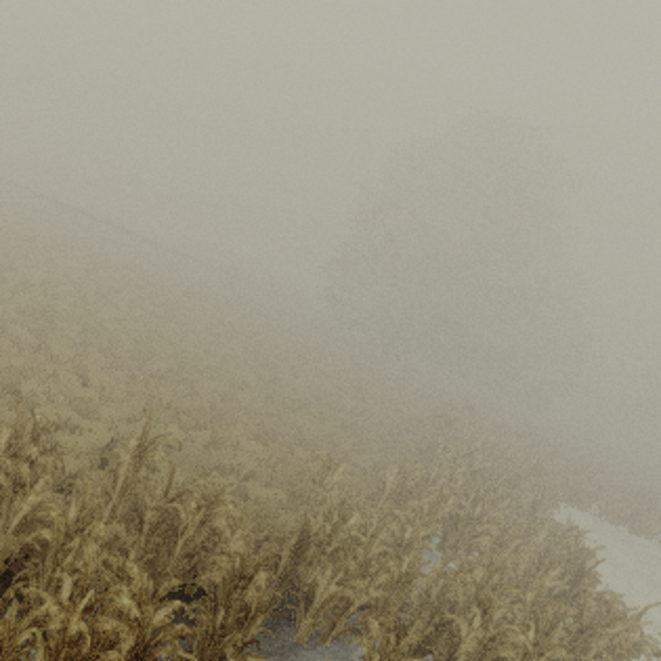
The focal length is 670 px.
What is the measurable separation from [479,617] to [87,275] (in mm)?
21300

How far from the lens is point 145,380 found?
52.3 feet

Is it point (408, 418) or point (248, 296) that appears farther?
point (248, 296)

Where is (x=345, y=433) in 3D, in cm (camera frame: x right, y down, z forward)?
(27, 332, 2193)

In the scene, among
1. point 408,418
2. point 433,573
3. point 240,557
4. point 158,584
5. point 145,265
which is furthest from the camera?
point 145,265

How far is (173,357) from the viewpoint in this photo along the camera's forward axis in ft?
62.2

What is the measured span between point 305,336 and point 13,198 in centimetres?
2036

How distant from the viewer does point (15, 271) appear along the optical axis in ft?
66.6

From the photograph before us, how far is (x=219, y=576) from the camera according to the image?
7.74m

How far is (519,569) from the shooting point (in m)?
15.3

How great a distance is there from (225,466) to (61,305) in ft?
28.7

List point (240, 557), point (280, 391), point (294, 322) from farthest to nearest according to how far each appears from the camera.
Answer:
point (294, 322) > point (280, 391) > point (240, 557)

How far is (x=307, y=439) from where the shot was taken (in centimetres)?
1851

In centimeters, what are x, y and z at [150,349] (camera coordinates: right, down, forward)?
(-543, 57, 1922)

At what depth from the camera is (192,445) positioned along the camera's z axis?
12982 millimetres

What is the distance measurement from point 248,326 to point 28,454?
27648 millimetres

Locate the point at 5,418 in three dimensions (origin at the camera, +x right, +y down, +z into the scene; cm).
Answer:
(-554, 150, 1052)

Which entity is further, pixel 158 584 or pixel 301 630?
pixel 301 630

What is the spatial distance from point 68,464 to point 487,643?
6.36m

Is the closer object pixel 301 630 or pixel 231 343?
pixel 301 630
